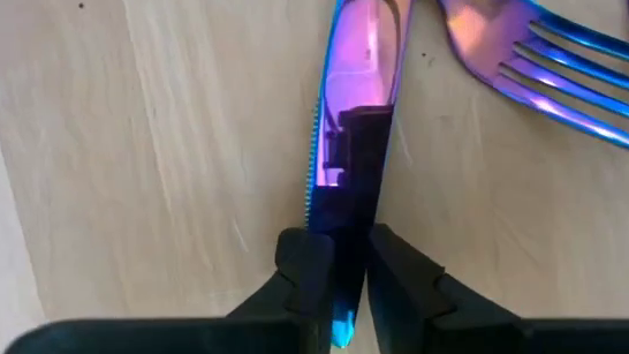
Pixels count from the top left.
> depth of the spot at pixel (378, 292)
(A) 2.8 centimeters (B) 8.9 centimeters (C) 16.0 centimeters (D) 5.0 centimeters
(B)
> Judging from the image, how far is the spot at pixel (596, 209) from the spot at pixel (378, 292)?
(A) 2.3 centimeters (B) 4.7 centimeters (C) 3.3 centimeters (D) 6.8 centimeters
(D)
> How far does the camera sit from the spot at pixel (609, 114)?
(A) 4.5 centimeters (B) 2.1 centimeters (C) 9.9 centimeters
(C)
